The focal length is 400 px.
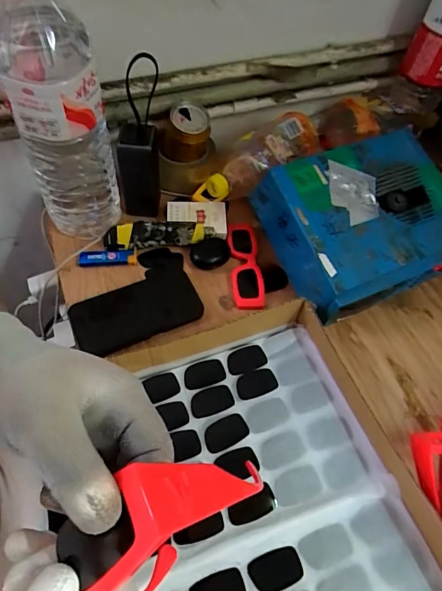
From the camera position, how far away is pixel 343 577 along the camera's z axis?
15.07 inches

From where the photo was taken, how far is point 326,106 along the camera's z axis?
0.759 metres

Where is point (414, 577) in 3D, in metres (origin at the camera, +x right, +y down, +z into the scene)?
(0.180, 0.263, 0.384)

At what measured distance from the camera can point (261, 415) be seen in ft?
1.504

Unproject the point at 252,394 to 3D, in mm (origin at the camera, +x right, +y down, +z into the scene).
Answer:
(36, 115, 471)

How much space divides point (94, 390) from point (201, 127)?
480mm

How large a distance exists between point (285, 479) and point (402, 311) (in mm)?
298

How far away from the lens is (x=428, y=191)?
552 millimetres

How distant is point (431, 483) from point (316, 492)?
0.111m

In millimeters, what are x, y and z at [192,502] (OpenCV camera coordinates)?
(-14, 100, 195)

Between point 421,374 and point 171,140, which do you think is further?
point 171,140

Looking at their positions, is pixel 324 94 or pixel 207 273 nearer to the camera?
pixel 207 273

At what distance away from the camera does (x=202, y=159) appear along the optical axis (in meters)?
0.635

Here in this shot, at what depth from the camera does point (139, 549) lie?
176 millimetres

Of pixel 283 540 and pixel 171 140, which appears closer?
pixel 283 540

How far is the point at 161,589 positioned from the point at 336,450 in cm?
22.1

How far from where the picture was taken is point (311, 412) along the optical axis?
0.466m

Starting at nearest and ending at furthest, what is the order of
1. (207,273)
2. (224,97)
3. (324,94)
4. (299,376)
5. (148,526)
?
(148,526) < (299,376) < (207,273) < (224,97) < (324,94)

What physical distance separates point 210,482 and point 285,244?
14.25 inches

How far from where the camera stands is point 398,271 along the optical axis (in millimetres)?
497

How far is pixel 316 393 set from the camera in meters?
0.479

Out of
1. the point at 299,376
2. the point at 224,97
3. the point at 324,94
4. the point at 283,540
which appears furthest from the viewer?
the point at 324,94

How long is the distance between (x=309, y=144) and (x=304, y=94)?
13.9 centimetres
